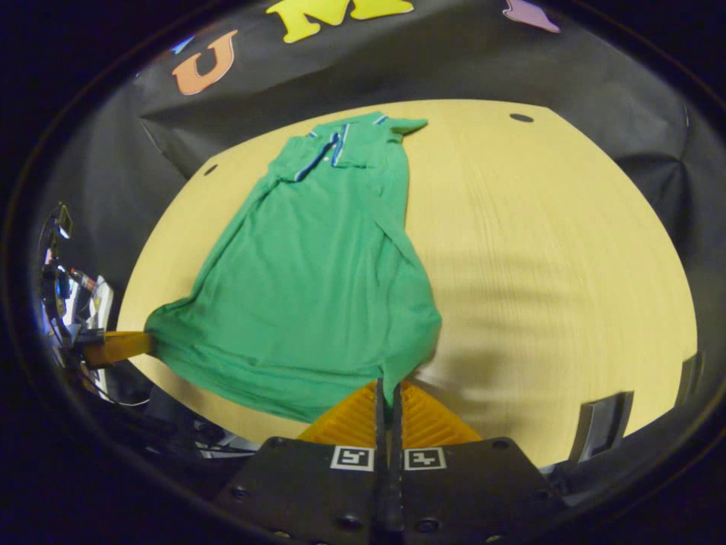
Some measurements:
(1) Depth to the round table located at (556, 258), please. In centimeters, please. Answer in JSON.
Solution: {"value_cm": 18}
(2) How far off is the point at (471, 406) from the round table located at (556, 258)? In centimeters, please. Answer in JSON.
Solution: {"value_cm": 17}
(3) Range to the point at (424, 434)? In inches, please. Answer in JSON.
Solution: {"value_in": 3}
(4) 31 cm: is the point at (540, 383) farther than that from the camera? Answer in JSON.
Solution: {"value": false}
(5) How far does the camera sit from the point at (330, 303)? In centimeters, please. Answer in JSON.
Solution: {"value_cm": 22}
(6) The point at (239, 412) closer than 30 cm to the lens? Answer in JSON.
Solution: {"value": true}
